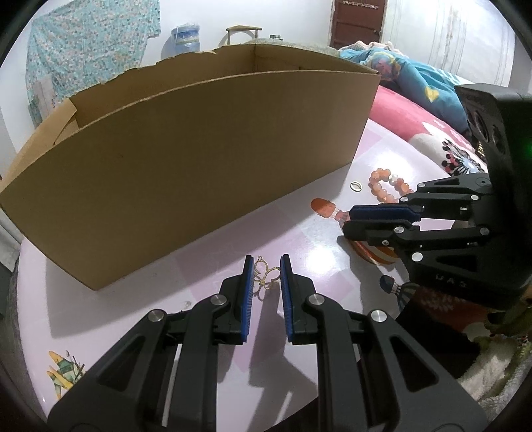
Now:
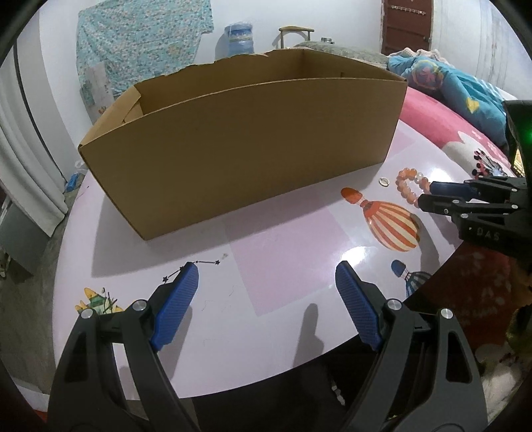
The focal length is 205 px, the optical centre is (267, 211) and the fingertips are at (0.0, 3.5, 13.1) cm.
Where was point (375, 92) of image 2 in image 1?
[342, 85]
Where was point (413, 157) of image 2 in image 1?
[383, 155]
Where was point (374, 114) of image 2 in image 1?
[344, 109]
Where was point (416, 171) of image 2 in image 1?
[390, 171]
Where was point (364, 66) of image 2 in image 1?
[324, 58]
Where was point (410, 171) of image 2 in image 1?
[384, 172]
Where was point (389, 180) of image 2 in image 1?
[361, 184]
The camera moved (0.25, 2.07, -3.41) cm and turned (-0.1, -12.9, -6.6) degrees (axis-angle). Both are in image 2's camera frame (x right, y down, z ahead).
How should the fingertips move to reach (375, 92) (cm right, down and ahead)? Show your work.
In image 1: (342, 85)
Lens distortion: too large to triangulate
Depth: about 14.2 cm
Right of the camera: about 9.8 cm
Down from the camera: about -10.7 cm
Offset = (right, down, depth) - fingertips = (9.8, -10.7, 14.2) - (0.0, 3.5, 13.1) = (9.8, -14.2, 1.1) cm
Between the fingers? no
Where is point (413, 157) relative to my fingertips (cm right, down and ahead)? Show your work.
In image 1: (383, 155)
Lens distortion: too large to triangulate
Depth: about 22.3 cm
Right of the camera: about 20.3 cm
Down from the camera: about -7.5 cm
Offset = (right, down, depth) - fingertips = (20.3, -7.5, 22.3) - (0.0, 3.5, 13.1) = (20.3, -11.0, 9.2) cm
Between the fingers? no
